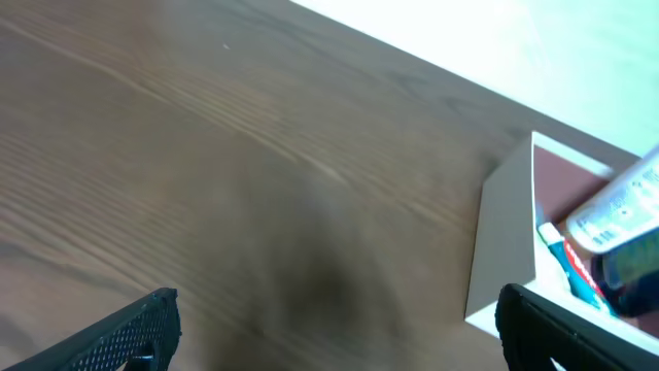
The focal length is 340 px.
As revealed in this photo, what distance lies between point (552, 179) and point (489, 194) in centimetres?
7.2

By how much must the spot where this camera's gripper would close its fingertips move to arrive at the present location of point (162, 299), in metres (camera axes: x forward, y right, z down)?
(-0.005, -0.045, -0.003)

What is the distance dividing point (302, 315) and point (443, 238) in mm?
171

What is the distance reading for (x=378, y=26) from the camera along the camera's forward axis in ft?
1.908

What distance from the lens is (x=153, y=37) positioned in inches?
16.73

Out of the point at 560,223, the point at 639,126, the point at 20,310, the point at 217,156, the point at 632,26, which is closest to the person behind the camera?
the point at 20,310

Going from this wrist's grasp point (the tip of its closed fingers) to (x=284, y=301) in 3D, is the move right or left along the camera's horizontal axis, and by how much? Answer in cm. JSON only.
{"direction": "left", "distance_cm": 3.6}

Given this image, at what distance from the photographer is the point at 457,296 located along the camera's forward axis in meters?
0.312

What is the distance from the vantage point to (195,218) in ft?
0.948

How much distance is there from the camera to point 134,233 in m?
0.268

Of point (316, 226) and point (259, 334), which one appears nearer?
point (259, 334)

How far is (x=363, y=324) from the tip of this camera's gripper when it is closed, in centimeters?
19.6

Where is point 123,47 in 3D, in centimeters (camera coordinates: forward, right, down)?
(39.9, -25.1, -16.7)

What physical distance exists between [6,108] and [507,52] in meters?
0.653

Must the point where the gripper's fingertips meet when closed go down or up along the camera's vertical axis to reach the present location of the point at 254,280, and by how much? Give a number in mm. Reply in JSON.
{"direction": "down", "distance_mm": 43}

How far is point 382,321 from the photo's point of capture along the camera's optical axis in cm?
27.8

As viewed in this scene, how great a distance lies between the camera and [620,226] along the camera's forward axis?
32.2 cm

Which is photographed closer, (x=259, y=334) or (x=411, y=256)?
(x=259, y=334)

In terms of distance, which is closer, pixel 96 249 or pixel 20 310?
pixel 20 310

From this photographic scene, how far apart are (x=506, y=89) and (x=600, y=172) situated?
282 millimetres

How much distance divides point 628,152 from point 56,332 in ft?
2.639

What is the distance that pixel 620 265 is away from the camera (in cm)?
34.1

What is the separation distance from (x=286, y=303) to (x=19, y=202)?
8.80 inches

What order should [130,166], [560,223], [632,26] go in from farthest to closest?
1. [632,26]
2. [560,223]
3. [130,166]

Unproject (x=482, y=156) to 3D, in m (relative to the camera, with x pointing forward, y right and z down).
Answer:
(0.456, 0.206, -0.041)

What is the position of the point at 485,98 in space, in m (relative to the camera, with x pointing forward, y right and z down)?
(0.556, 0.257, -0.147)

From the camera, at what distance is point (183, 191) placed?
30.2cm
